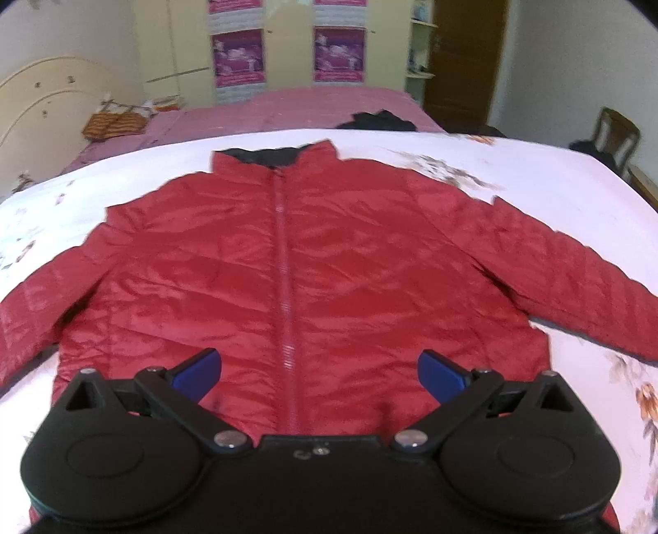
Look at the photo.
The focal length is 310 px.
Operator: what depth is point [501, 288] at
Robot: 26.2 cm.
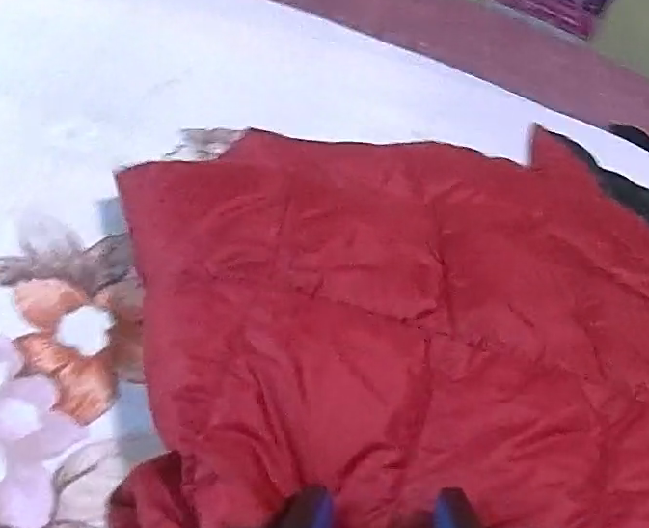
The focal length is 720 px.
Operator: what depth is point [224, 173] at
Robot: 21.4 cm.
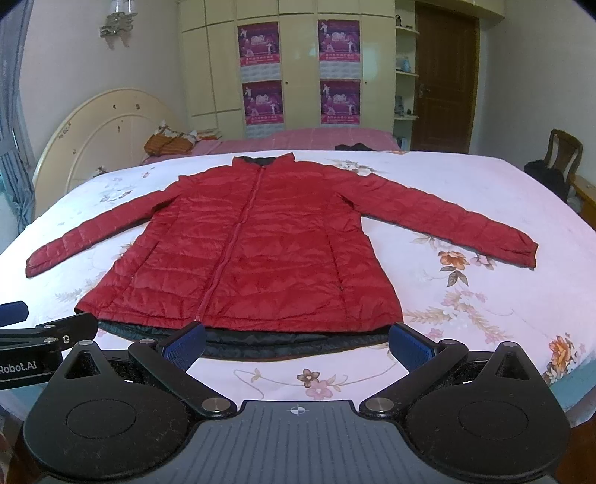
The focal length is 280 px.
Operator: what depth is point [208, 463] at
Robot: 4.3 cm.
